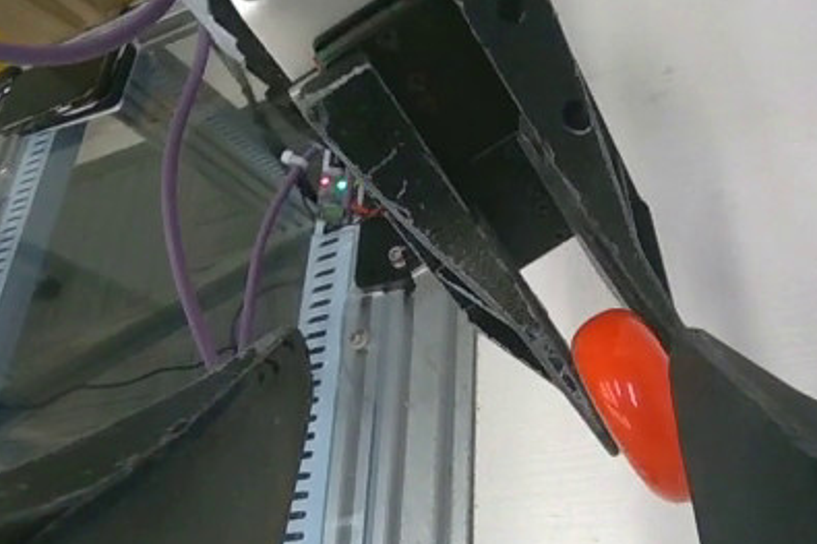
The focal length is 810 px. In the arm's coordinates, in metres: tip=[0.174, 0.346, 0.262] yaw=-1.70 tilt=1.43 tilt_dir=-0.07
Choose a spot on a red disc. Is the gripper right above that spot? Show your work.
Red disc: pixel (623, 360)
Spot straight below the gripper: (594, 430)
Offset right in the picture: about 0.010 m
Offset up in the picture: about 0.012 m
Picture right, in the arm's axes = (cos(yaw), sin(yaw)) = (cos(-1.70), sin(-1.70)) = (-0.129, -0.992)
Picture up, in the arm's axes = (-sin(yaw), cos(yaw)) = (0.992, -0.129)
Move = offset right * picture right + offset up * picture up = 0.010 * (-0.129, -0.992) + 0.012 * (0.992, -0.129) = (0.011, -0.011) m
Target = tip + move = (0.174, 0.346) + (0.011, -0.011) = (0.185, 0.335) m
Distance to move = sqrt(0.011^2 + (-0.011)^2) = 0.016 m
Lined up (within 0.02 m)? 0.016 < 0.02, so yes
